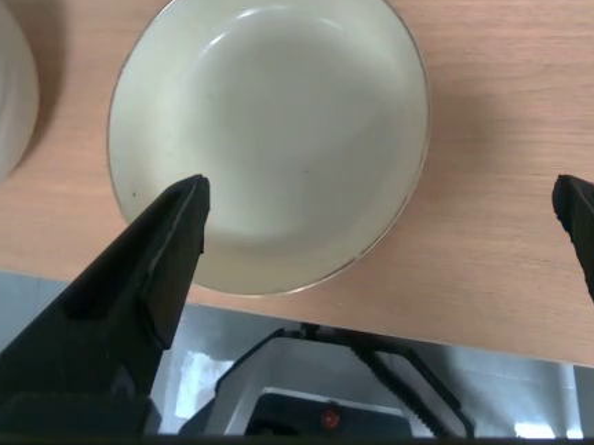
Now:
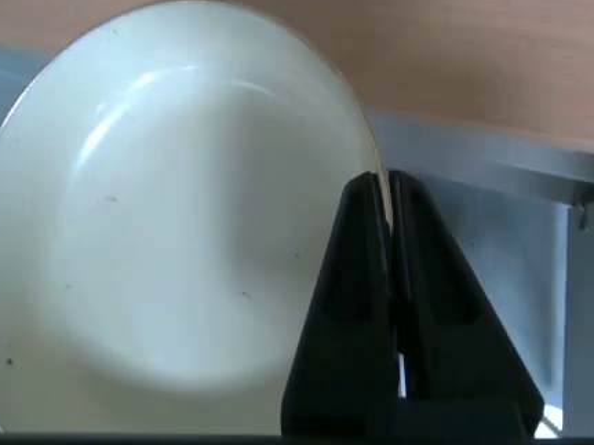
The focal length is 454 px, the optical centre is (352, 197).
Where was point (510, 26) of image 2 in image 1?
[530, 240]
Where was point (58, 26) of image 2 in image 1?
[44, 244]
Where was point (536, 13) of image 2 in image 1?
[555, 225]
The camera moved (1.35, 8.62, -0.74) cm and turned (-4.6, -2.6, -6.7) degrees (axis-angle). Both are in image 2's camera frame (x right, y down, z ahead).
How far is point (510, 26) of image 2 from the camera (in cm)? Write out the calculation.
In image 1: (530, 240)
Lens distortion: small
Without the rotation = (530, 240) rotated by (4.6, 2.6, 6.7) degrees = (549, 226)
Parallax in y = 226 − 26 = 200 px
Pixels from centre = 226 − 197 = 29 px
Depth = (focal length × move down − pixels from centre × move ahead) ÷ parallax = (454 × 8.62 − 29 × (-0.74)) ÷ 200 = (3913.48 − (-21.46)) ÷ 200 = 3934.94 ÷ 200 = 19.7 cm
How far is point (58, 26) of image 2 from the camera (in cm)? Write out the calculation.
In image 1: (44, 244)
Lens distortion: small
Without the rotation = (44, 244) rotated by (4.6, 2.6, 6.7) degrees = (73, 173)
Parallax in y = 173 − 26 = 147 px
Pixels from centre = 173 − 197 = -24 px
Depth = (focal length × move down − pixels from centre × move ahead) ÷ parallax = (454 × 8.62 − (-24) × (-0.74)) ÷ 147 = (3913.48 − 17.76) ÷ 147 = 3895.72 ÷ 147 = 26.5 cm
